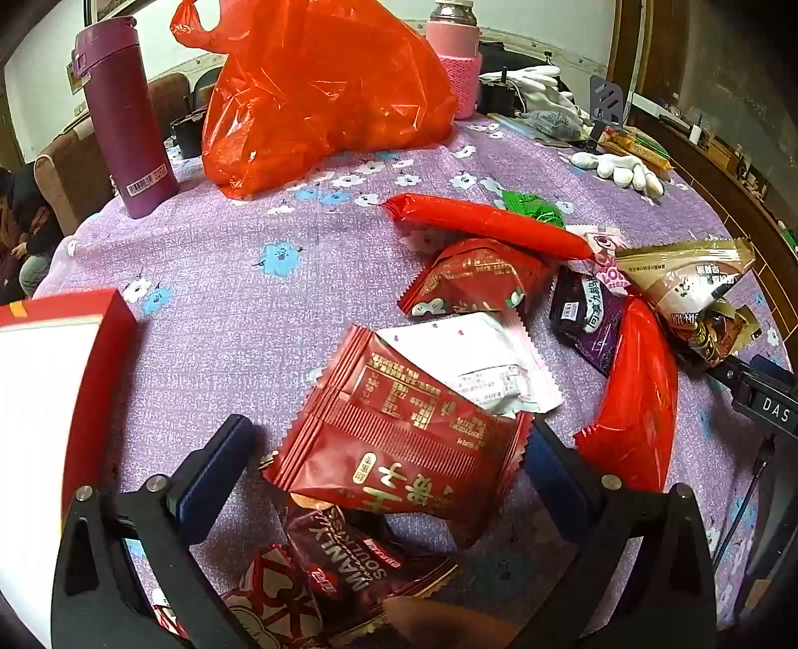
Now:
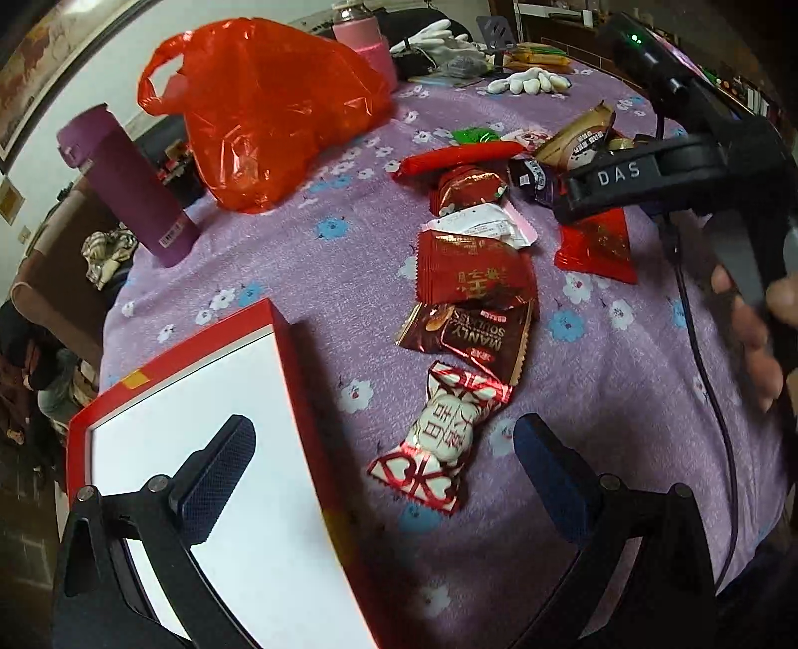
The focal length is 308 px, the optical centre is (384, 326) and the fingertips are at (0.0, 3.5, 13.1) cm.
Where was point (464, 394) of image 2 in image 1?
[272, 622]
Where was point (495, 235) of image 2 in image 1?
[493, 397]
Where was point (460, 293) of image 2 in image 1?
[343, 498]
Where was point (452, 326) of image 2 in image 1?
[314, 522]
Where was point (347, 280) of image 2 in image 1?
[246, 348]
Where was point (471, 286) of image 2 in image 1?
[369, 498]
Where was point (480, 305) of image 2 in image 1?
[371, 526]
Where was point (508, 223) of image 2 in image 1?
[519, 371]
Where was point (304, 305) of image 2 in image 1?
[186, 354]
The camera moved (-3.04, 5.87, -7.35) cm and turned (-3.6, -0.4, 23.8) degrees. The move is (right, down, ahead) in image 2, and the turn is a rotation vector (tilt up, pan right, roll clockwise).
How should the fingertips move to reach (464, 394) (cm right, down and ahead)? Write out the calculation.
Same point in image 1: (272, 622)
Lens distortion: too large to triangulate
Depth ≈ 13.6 cm
Right of the camera ≈ 3.7 cm
Down from the camera ≈ 3.1 cm
From the fingertips = (right, down, depth) − fingertips = (3.7, 3.1, 13.6) − (0.0, 3.5, 13.1) = (3.7, -0.4, 0.5) cm
Between the fingers? maybe
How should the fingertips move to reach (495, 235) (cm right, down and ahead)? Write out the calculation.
Same point in image 1: (493, 397)
Lens distortion: too large to triangulate
Depth ≈ 17.4 cm
Right of the camera ≈ 6.8 cm
Down from the camera ≈ -5.6 cm
From the fingertips = (right, down, depth) − fingertips = (6.8, -5.6, 17.4) − (0.0, 3.5, 13.1) = (6.8, -9.1, 4.3) cm
Between the fingers? no
